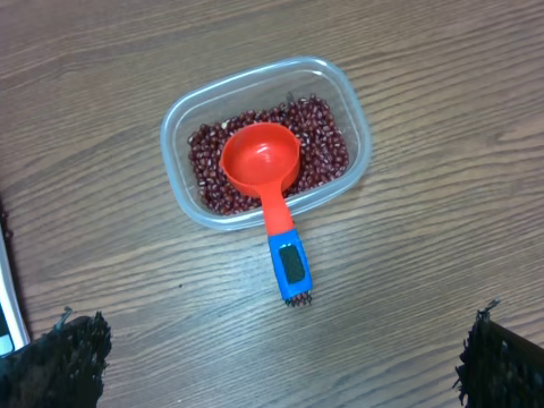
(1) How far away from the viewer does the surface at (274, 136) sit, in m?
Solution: 0.316 metres.
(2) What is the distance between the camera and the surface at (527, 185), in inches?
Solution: 13.2 inches.
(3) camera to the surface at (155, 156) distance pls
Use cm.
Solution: 36.8 centimetres.
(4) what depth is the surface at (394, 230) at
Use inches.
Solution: 13.3 inches.
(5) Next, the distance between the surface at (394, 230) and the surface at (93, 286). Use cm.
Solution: 28.6 centimetres.
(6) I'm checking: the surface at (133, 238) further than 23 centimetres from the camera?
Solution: Yes.
